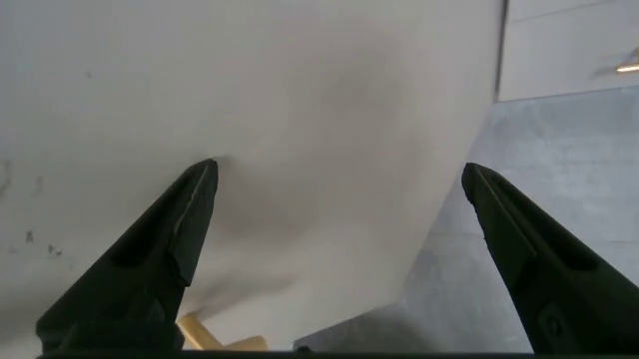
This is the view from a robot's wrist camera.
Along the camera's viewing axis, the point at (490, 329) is 0.591 metres out.
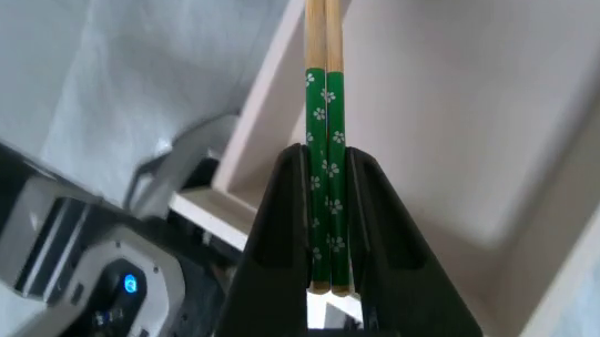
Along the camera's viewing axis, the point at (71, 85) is 1.132 metres out.
